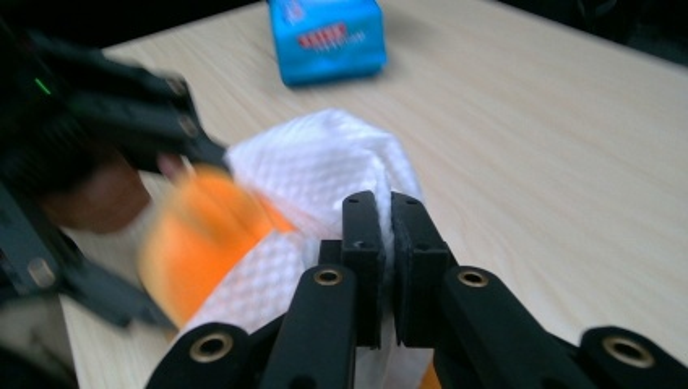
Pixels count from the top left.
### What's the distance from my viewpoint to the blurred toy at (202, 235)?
Around 10.6cm.

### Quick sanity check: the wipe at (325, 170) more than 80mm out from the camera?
yep

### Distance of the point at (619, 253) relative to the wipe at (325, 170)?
I'd say 23.4cm.

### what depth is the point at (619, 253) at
Roughly 23.6cm from the viewpoint.

